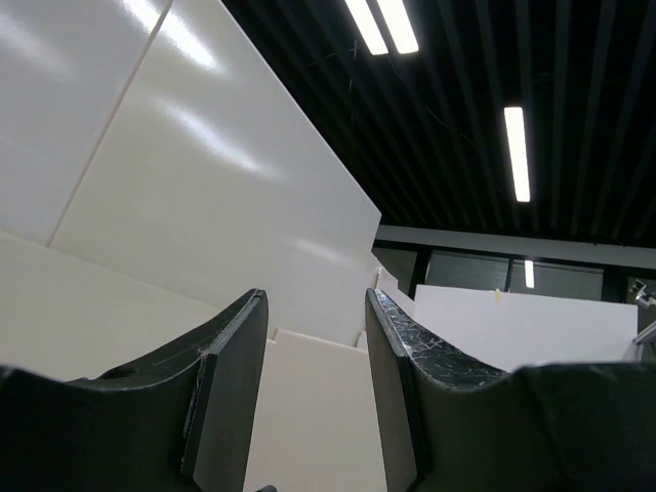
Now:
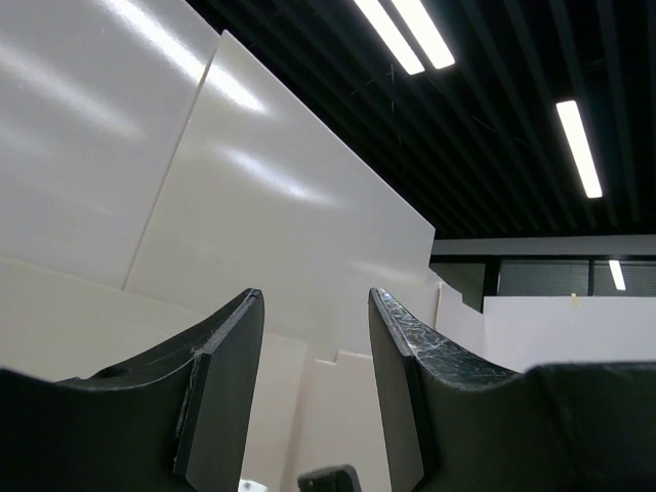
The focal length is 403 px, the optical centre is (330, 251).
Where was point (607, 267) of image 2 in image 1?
[523, 266]
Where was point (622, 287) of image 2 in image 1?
[531, 285]
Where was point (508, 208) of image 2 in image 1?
[445, 202]
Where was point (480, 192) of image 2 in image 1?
[421, 183]
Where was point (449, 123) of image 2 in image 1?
[403, 111]
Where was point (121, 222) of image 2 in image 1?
[52, 169]
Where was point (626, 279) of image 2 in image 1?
[536, 279]
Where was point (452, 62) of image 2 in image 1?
[416, 49]
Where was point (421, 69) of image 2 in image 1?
[385, 51]
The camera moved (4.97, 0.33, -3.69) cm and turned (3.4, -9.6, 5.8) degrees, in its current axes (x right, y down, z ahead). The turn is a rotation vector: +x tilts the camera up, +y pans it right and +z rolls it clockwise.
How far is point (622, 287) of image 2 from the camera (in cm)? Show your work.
In image 1: (531, 285)
Lens distortion: small
Corrected for the turn = (531, 285) rotated by (-3.4, 9.6, -5.8) degrees = (629, 288)
Parallax in x = 629 − 622 = 7 px, too small to triangulate
Estimated depth ≈ 340.2 cm
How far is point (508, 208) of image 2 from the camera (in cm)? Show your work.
In image 1: (445, 202)
Lens distortion: small
Corrected for the turn = (445, 202) rotated by (-3.4, 9.6, -5.8) degrees = (516, 208)
Parallax in x = 516 − 508 = 8 px, too small to triangulate
Estimated depth ≈ 353.6 cm
